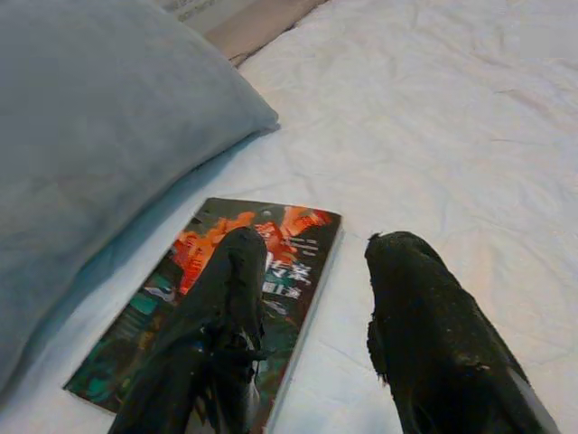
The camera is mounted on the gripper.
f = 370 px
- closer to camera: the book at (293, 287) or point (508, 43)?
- Looks like the book at (293, 287).
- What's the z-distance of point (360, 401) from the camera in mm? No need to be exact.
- The depth is 217 millimetres.
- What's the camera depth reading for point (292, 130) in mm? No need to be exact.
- 454 millimetres from the camera.
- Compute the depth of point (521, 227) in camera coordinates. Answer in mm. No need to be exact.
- 299 millimetres from the camera.
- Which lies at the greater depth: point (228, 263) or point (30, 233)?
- It would be point (30, 233).
